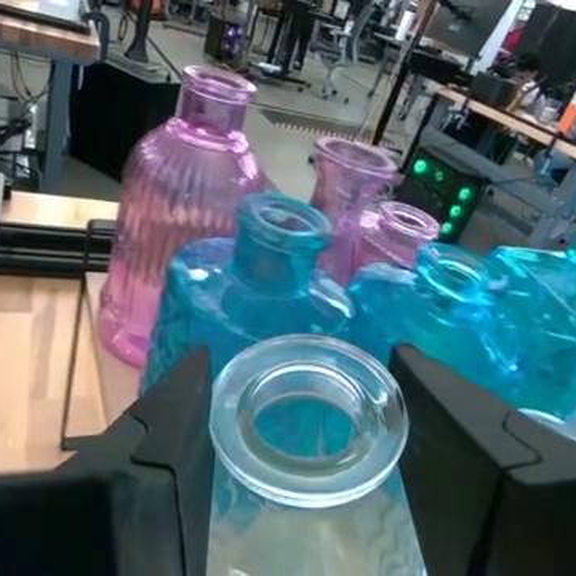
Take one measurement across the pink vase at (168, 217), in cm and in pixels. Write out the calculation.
Physical span: about 13.0 cm
Endpoints: (98, 326), (254, 87)
Span in the image = sqrt((254 - 98)^2 + (326 - 87)^2) = 285 px
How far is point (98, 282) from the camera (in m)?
0.287
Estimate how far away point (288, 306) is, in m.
0.156
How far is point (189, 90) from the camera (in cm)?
20.0
